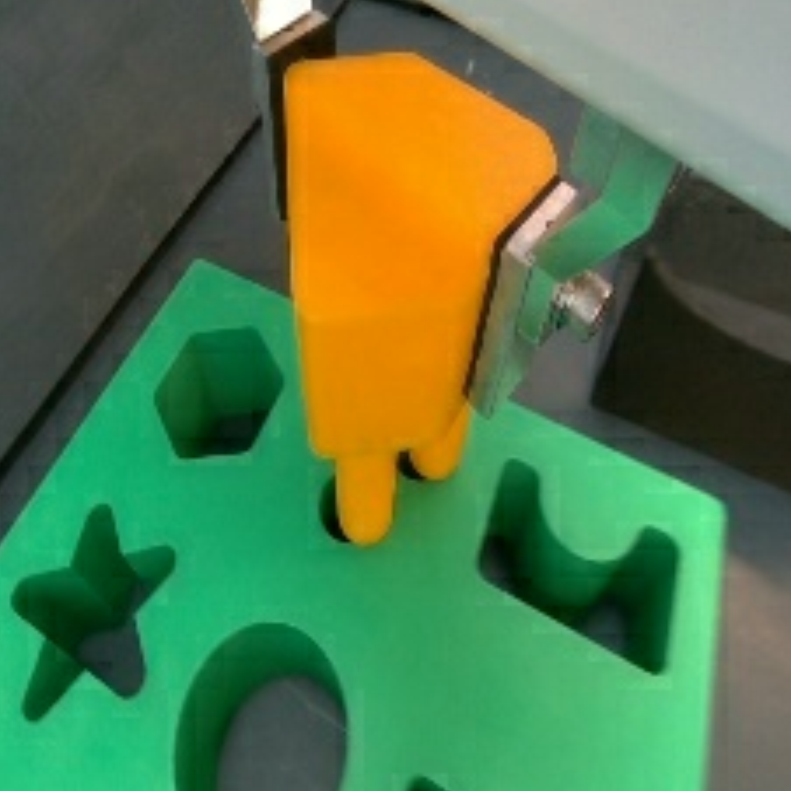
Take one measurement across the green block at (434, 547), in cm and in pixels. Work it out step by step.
Real size ≈ 24.9 cm
Edge pixels: (1, 547), (719, 547)
Apparent size = 719 − 1 = 718 px
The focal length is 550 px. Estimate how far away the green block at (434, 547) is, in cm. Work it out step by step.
Distance = focal length × real size / apparent size = 550 × 24.9 / 718 = 19.1 cm
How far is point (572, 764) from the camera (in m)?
0.16
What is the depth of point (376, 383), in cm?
12.1
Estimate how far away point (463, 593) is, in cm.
18.0
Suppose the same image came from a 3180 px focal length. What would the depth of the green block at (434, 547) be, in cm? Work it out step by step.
Distance = focal length × real size / apparent size = 3180 × 24.9 / 718 = 110.3 cm
